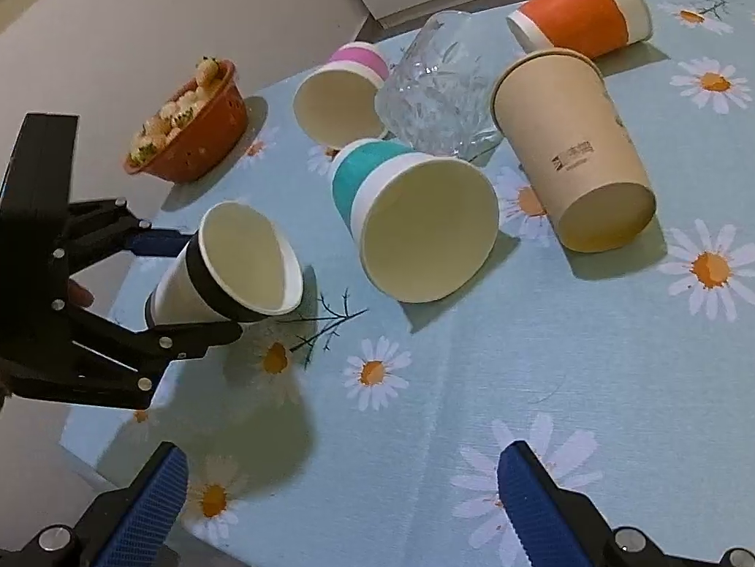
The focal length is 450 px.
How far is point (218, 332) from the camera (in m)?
0.245
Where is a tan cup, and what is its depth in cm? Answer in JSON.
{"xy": [556, 114], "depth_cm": 16.8}
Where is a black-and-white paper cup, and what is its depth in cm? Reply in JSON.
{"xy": [240, 270], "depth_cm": 24.3}
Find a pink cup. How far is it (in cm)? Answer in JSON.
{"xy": [337, 94], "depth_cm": 30.2}
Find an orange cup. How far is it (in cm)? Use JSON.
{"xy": [593, 12], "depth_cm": 19.7}
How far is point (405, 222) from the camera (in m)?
0.196
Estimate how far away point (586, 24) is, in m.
0.205
